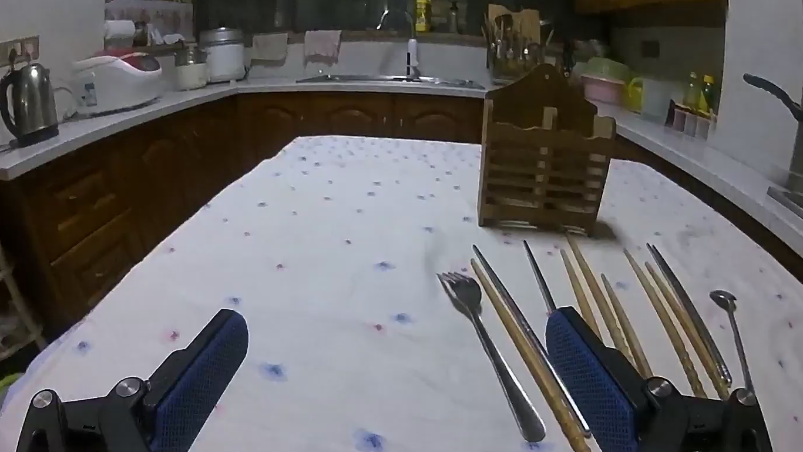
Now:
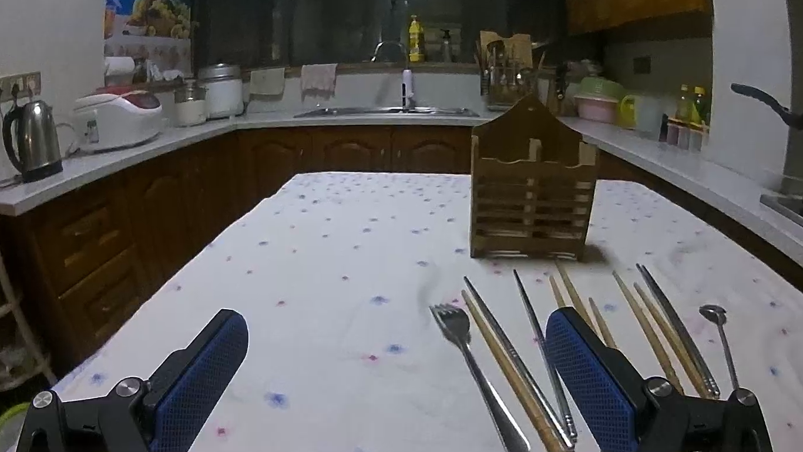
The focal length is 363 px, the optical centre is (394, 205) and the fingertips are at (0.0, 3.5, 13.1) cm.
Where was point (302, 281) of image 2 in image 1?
[302, 244]
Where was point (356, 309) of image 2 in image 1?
[359, 275]
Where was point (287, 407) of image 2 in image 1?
[285, 380]
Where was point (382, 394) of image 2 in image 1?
[387, 367]
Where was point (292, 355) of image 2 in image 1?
[292, 324]
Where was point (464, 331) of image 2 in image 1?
[475, 301]
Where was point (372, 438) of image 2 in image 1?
[376, 416]
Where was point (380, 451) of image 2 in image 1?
[385, 430]
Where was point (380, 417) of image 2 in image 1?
[385, 392]
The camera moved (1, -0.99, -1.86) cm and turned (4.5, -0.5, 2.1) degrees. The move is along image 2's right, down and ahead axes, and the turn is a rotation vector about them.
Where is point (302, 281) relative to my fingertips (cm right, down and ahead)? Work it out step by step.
In image 1: (302, 244)
Lens distortion: small
Without the rotation = (302, 244) rotated by (-4.5, 0.5, -2.1) degrees = (306, 276)
Shift in y = 276 − 281 = -5 px, too small to triangulate
Depth by eye ≈ 35.9 cm
Right of the camera ≈ -9.5 cm
Down from the camera ≈ 7.8 cm
From the fingertips = (right, down, depth) − fingertips = (-9.5, 7.8, 35.9) − (0.0, 3.5, 13.1) = (-9.5, 4.3, 22.8) cm
Between the fingers? no
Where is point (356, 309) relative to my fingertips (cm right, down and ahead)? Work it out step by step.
In image 1: (359, 275)
Lens distortion: small
Without the rotation = (359, 275) rotated by (-4.5, 0.5, -2.1) degrees = (365, 306)
Shift in x = 365 − 356 = 9 px, too small to triangulate
Depth by eye ≈ 31.5 cm
Right of the camera ≈ -3.5 cm
Down from the camera ≈ 9.3 cm
From the fingertips = (right, down, depth) − fingertips = (-3.5, 9.3, 31.5) − (0.0, 3.5, 13.1) = (-3.5, 5.8, 18.4) cm
Between the fingers? no
